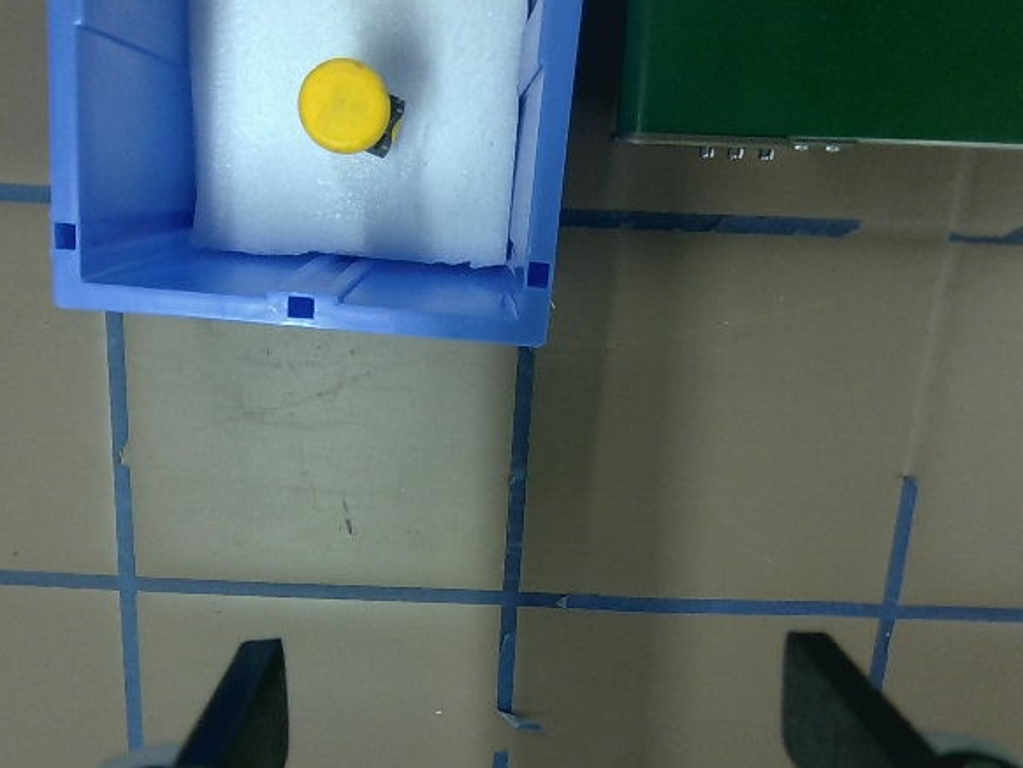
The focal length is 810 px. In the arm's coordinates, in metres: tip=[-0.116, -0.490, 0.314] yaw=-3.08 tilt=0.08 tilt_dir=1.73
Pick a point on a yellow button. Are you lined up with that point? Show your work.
Yellow button: pixel (345, 99)
Where the gripper would land: (485, 359)
Offset right in the picture ≈ -0.059 m
Offset up in the picture ≈ 0.133 m
Picture right, in the arm's axes = (cos(yaw), sin(yaw)) = (cos(-3.08), sin(-3.08)) = (-0.998, -0.062)
Picture up, in the arm's axes = (-sin(yaw), cos(yaw)) = (0.062, -0.998)
Move = offset right · picture right + offset up · picture up = -0.059 · (-0.998, -0.062) + 0.133 · (0.062, -0.998) = (0.067, -0.129) m
Target = tip + move = (-0.116, -0.490) + (0.067, -0.129) = (-0.049, -0.619) m
Length of the move = √(0.067² + (-0.129)²) = 0.145 m
Lined up (within 0.02 m)? 0.145 ≥ 0.02, so no
